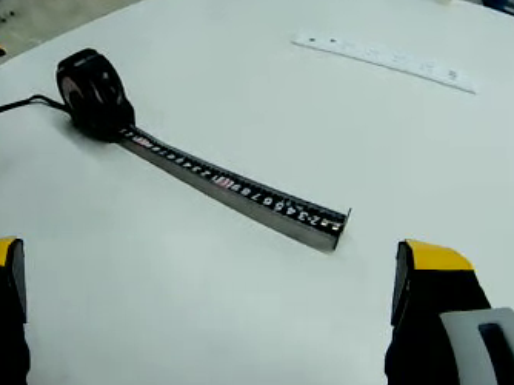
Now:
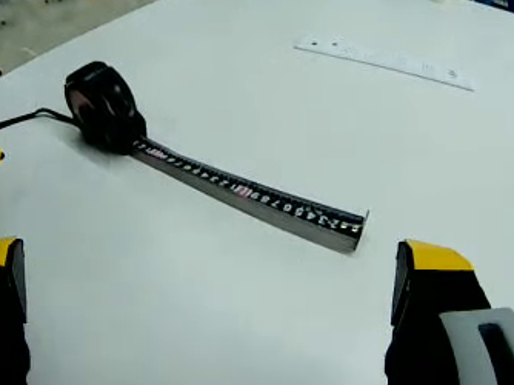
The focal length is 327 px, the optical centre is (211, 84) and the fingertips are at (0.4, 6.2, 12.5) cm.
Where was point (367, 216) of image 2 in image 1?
[348, 214]
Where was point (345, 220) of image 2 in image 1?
[326, 217]
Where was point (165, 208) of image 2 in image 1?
[152, 199]
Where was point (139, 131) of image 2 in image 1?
[127, 119]
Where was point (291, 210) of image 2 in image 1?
[271, 204]
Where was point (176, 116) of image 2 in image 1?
[166, 108]
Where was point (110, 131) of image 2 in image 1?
[95, 117]
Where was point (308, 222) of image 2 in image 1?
[288, 218]
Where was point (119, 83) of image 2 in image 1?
[108, 70]
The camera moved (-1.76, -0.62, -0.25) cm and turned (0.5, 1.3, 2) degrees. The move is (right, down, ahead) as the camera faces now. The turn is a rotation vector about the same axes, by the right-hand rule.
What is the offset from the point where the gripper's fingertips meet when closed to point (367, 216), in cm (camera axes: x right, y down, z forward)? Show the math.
Match in image 1: (348, 214)
Lens distortion: too large to triangulate
Estimated depth ≈ 20.6 cm
Right of the camera ≈ 11.4 cm
Down from the camera ≈ 9.7 cm
Offset = (right, down, depth) - fingertips = (11.4, 9.7, 20.6) - (0.4, 6.2, 12.5) = (11.0, 3.5, 8.1) cm
If I closed now, would that point be between the fingertips? no
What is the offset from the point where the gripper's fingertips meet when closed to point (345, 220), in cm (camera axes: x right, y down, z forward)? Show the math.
Match in image 1: (326, 217)
Lens distortion: too large to triangulate
Estimated depth ≈ 21.1 cm
Right of the camera ≈ 9.8 cm
Down from the camera ≈ 10.0 cm
Offset = (right, down, depth) - fingertips = (9.8, 10.0, 21.1) - (0.4, 6.2, 12.5) = (9.4, 3.8, 8.6) cm
If I closed now, would that point be between the fingertips? no
